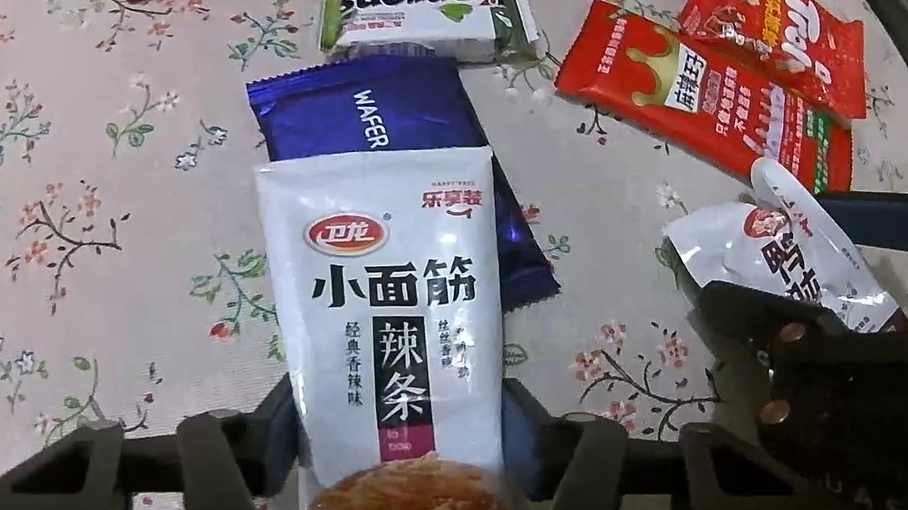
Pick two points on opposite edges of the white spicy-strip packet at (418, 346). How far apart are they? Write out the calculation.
Physical size ≈ 5.6 cm
Opposite edges: (285, 354), (501, 342)
Size in the image = √((501 − 285)² + (354 − 342)²) = 216 px
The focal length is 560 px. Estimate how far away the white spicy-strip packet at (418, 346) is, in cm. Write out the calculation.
Distance = focal length × physical size / size in the image = 560 × 5.6 / 216 = 14.5 cm
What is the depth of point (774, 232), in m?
0.153
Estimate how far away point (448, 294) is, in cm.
14.7
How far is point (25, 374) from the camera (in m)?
0.162
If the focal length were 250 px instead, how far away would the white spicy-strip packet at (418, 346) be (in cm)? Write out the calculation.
Distance = focal length × physical size / size in the image = 250 × 5.6 / 216 = 6.5 cm
